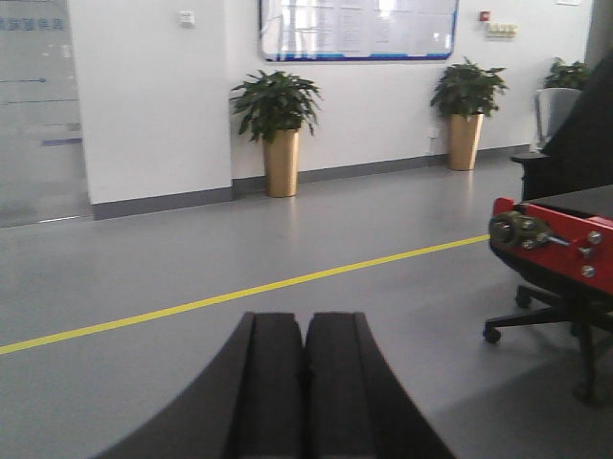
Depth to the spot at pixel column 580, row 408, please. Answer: ~1.40 m
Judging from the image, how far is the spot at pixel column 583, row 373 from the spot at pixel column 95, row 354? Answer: ~1.63 m
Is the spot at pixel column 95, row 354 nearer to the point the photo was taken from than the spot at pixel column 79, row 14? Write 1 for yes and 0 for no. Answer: 1
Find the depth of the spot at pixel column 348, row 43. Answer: ~3.91 m
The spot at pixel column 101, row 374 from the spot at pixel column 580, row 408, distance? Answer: ~1.47 m
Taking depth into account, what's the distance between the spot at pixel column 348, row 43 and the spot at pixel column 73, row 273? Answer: ~2.74 m
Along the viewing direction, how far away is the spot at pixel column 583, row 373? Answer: ~1.54 m
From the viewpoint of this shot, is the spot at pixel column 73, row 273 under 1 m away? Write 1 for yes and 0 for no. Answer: 0
